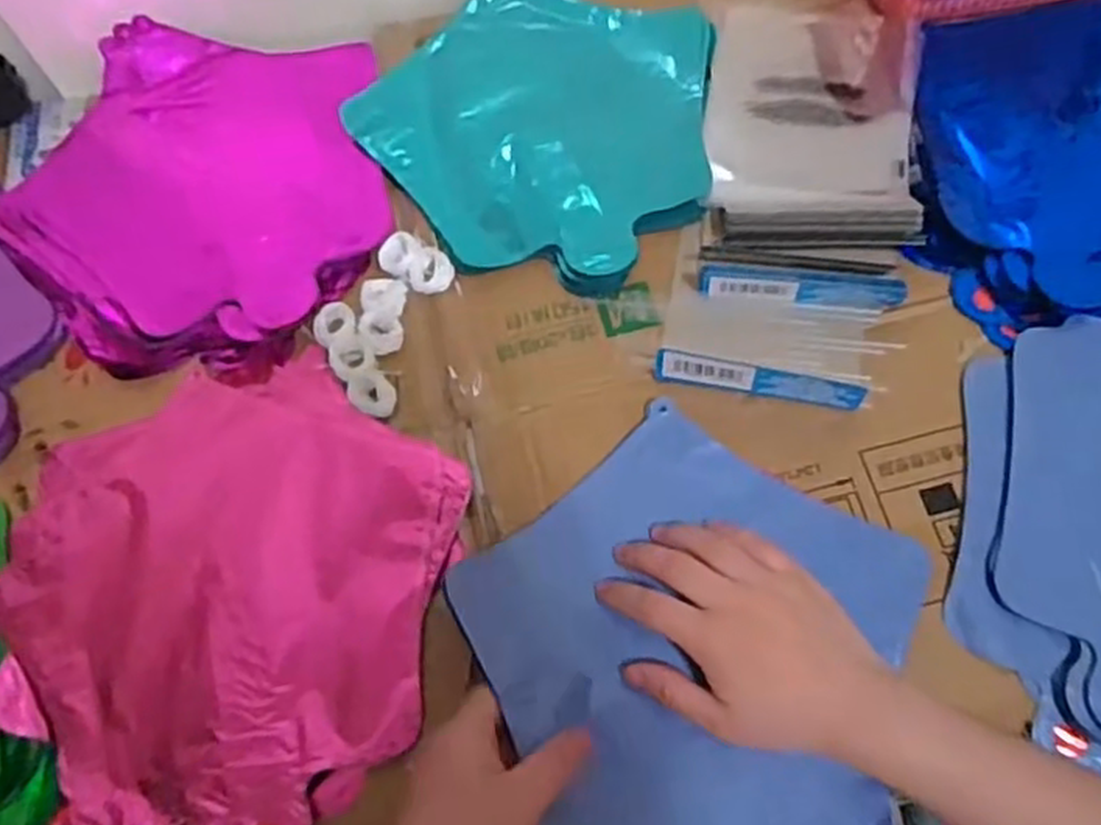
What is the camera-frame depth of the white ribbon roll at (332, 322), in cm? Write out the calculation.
Edges: (332, 302), (332, 348)
Physical span across the line of sight: about 2.6 cm
Span in the image = 348 - 302 = 46 px
Focal length: about 890 px
Distance from the camera = focal length * physical span / span in the image = 890 * 2.6 / 46 = 50.3 cm
